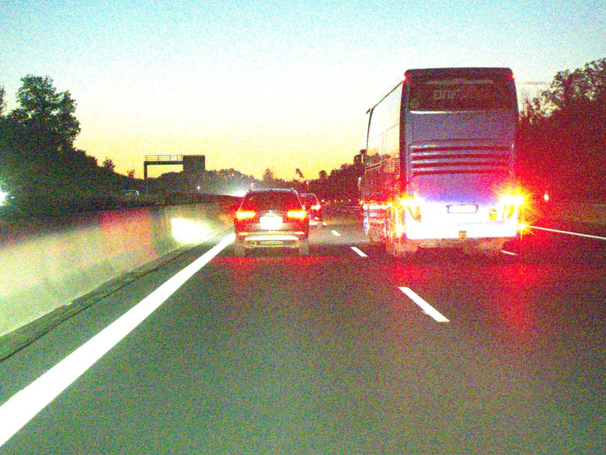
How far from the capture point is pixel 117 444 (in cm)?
945

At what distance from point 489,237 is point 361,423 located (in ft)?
68.5

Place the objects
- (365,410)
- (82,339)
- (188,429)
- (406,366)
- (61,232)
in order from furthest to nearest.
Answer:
(61,232), (82,339), (406,366), (365,410), (188,429)

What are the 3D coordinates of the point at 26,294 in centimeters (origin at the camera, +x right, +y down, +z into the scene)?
(-321, 77, 1808)

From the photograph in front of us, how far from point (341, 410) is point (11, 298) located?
723 cm

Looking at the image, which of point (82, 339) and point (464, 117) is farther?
point (464, 117)

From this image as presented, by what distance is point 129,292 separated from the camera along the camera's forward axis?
75.9 ft

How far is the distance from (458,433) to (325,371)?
3470 mm

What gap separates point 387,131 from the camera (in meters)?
40.6

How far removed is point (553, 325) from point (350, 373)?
513cm

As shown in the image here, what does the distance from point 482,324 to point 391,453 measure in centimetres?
900

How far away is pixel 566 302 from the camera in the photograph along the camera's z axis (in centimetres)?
2099

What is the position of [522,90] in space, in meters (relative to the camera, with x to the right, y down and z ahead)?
(4.39, -2.72, 31.15)

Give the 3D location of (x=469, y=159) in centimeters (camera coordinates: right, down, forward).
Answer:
(332, -135, 3101)

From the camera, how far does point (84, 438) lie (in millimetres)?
9597

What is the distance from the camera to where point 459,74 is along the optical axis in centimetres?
3114

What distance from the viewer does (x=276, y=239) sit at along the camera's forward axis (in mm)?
34429

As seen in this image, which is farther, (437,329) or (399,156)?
(399,156)

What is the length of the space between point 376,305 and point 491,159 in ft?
36.1

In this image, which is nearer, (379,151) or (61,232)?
(61,232)

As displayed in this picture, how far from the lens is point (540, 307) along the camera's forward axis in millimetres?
20153

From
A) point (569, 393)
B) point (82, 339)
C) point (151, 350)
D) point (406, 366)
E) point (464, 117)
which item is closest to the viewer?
point (569, 393)

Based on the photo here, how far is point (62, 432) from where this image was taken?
9.79 m
